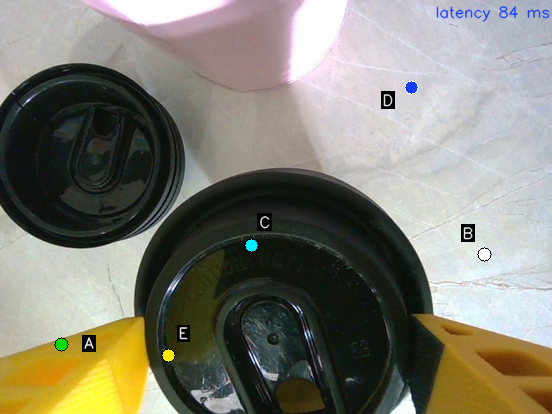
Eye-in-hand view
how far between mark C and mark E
0.040 m
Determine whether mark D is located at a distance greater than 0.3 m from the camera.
No
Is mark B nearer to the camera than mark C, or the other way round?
Mark C
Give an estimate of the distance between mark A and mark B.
0.211 m
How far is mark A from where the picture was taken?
0.075 m
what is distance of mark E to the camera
0.093 m
